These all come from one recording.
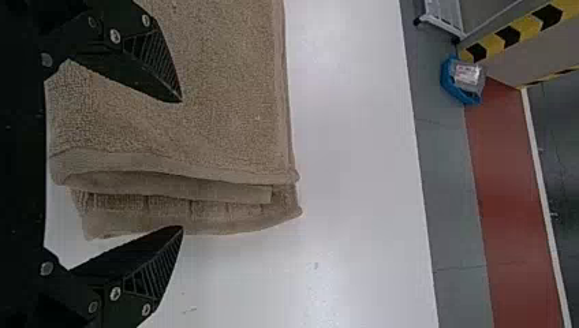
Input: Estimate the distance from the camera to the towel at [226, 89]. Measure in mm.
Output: About 249 mm.
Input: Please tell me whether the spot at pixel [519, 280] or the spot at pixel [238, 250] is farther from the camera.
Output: The spot at pixel [519, 280].
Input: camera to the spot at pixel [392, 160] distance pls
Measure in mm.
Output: About 352 mm.
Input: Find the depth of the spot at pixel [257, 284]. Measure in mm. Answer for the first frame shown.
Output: About 245 mm.
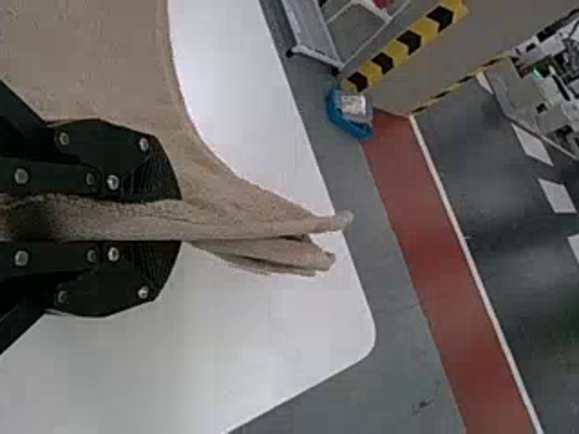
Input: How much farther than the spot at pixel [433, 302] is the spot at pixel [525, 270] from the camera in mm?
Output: About 1360 mm.
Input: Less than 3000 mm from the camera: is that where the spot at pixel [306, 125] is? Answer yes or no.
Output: Yes.
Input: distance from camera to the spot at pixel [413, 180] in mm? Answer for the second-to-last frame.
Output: About 363 mm.
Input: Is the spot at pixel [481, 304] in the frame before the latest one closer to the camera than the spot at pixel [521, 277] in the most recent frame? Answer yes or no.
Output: Yes.
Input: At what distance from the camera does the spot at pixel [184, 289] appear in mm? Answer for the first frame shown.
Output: About 217 mm.
